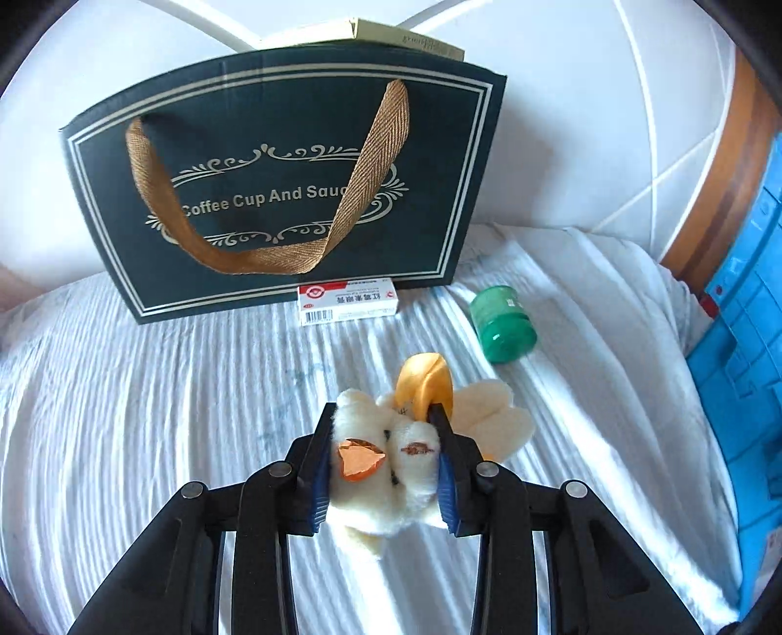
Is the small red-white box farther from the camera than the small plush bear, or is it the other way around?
The small red-white box sits farther back.
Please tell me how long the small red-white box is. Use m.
I'd say 0.071 m.
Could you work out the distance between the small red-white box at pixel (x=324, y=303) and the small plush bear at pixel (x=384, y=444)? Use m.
They're about 0.135 m apart.
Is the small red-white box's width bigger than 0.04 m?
No.
